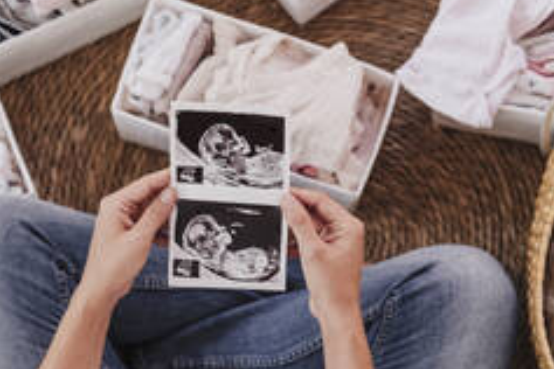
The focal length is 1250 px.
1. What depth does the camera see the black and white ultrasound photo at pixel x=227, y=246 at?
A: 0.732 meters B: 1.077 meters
B
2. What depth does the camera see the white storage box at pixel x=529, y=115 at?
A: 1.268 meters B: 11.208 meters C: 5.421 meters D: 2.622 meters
A
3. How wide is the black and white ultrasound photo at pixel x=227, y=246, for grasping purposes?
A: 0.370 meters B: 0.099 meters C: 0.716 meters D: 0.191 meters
B
